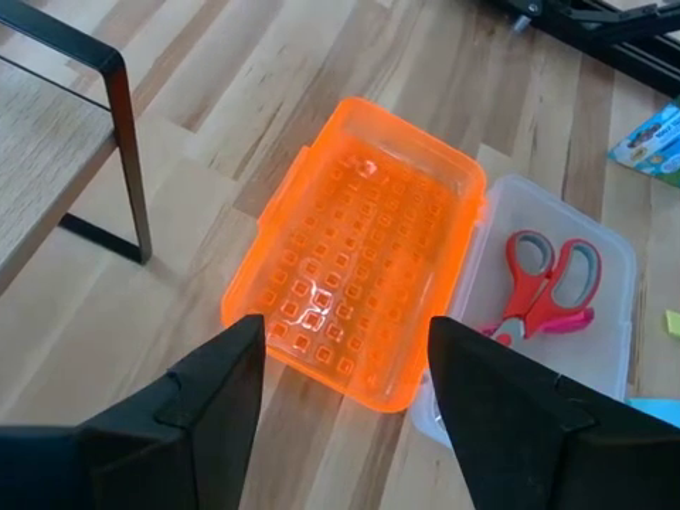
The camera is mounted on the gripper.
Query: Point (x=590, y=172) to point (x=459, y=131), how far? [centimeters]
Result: Approximately 14.2 cm.
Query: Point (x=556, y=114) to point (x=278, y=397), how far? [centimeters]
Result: Approximately 40.7 cm.
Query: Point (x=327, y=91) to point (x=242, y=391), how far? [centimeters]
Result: Approximately 37.4 cm.
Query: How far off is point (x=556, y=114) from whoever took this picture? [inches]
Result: I'd say 19.3 in.
